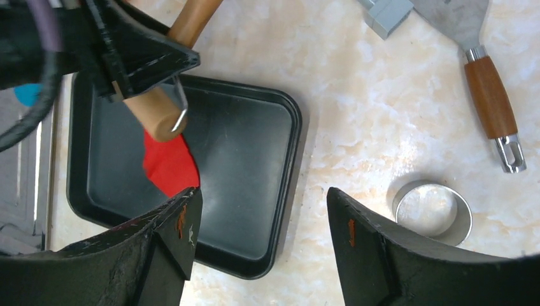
> Would a gripper entering from the left border of the photo reach the orange handle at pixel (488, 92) sooner than one entering from the right border?
1: no 2: yes
1
> Shifting the gripper to the camera's right: is that moving closer to the orange handle?
1: yes 2: no
1
